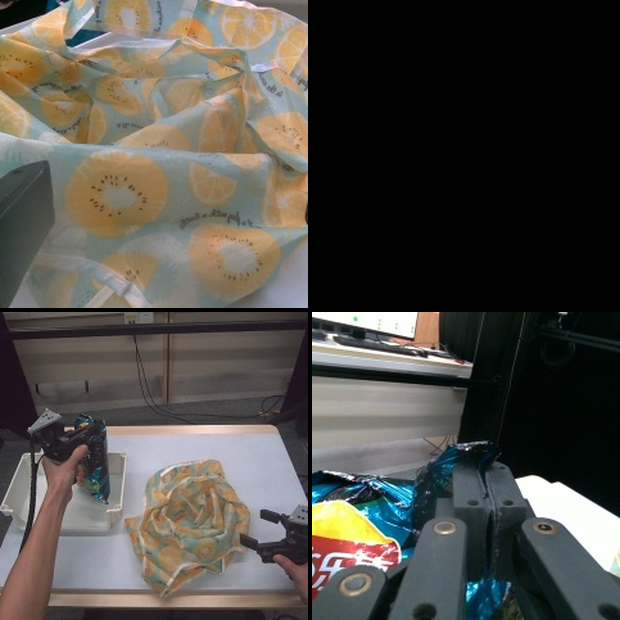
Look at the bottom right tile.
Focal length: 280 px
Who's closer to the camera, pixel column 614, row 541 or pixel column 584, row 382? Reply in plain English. Pixel column 614, row 541 sits closer.
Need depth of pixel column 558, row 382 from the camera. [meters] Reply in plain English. That's 1.43 m.
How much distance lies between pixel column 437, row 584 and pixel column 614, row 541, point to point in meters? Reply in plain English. Estimated: 0.55 m.
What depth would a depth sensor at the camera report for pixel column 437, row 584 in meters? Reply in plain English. Around 0.05 m.
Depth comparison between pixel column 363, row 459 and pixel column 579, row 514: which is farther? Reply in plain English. Pixel column 363, row 459 is more distant.
